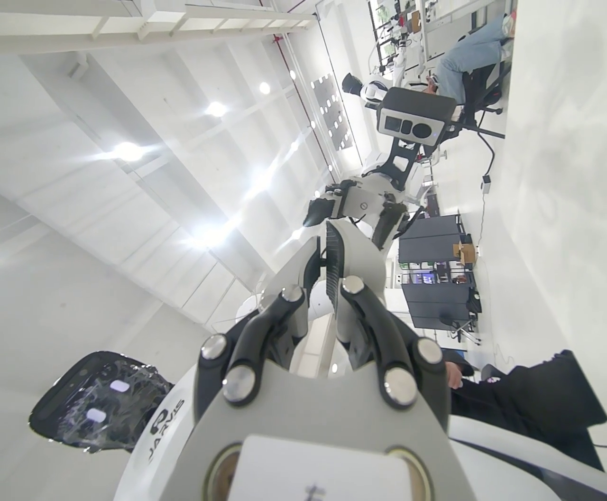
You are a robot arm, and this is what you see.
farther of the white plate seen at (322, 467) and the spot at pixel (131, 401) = the spot at pixel (131, 401)
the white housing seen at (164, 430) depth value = 33 centimeters
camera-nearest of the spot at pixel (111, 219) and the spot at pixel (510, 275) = the spot at pixel (510, 275)
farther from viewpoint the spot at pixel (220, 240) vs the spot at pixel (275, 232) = the spot at pixel (275, 232)
